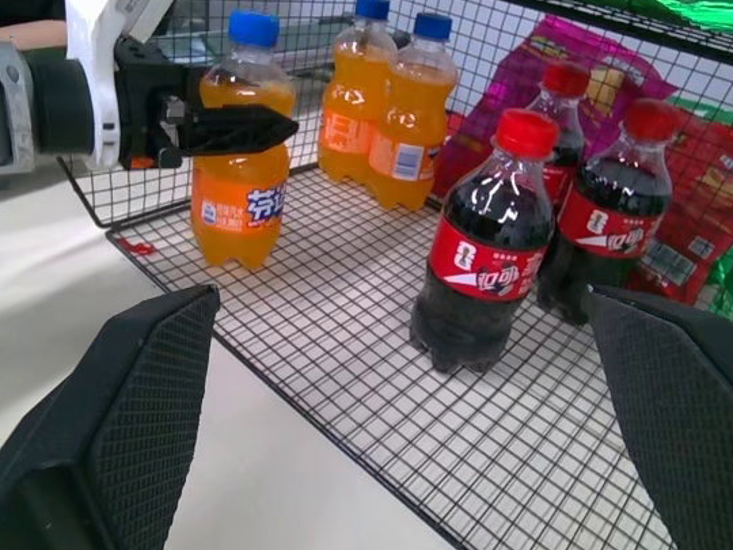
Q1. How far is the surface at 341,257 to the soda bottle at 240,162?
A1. 4.9 inches

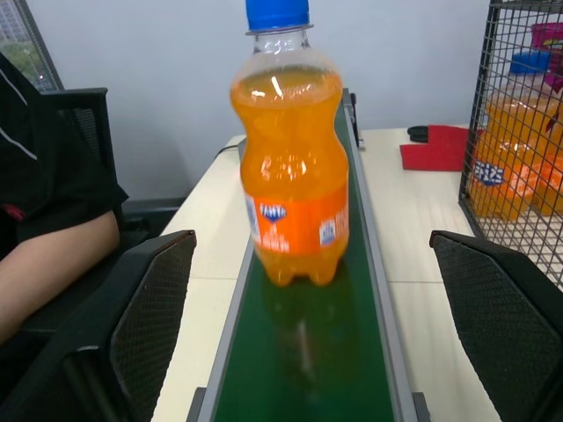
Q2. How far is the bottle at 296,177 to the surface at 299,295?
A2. 2.9 inches

